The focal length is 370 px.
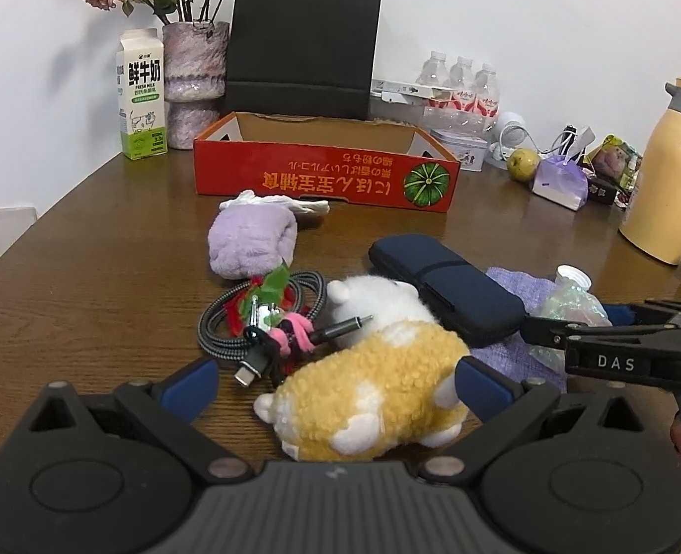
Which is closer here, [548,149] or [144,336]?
[144,336]

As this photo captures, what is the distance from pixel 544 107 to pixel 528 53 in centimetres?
14.2

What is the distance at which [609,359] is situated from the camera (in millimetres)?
151

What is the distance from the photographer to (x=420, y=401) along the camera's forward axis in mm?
155

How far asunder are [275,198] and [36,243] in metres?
0.279

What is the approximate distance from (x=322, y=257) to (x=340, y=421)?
0.212 meters

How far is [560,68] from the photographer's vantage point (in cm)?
68.6

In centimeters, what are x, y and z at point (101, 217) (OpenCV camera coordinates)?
(-28.0, -6.9, 36.6)

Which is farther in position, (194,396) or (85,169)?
(85,169)

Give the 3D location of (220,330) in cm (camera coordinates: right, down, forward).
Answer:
(-7.8, 3.5, 23.1)

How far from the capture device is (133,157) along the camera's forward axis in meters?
0.547

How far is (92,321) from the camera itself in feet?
0.749

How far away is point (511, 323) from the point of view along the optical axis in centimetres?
23.9

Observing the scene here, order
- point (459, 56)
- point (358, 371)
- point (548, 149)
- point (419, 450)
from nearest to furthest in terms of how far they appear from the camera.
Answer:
point (358, 371), point (419, 450), point (459, 56), point (548, 149)

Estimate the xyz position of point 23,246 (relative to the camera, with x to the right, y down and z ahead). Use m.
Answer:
(-0.349, -0.031, 0.295)

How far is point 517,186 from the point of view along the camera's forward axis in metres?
0.632

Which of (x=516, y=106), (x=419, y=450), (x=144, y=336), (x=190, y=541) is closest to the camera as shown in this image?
(x=190, y=541)

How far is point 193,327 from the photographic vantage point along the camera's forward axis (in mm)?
242

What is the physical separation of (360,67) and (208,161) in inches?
13.24

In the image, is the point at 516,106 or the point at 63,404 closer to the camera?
the point at 63,404

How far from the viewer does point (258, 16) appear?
0.502 m

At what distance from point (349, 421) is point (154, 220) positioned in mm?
332
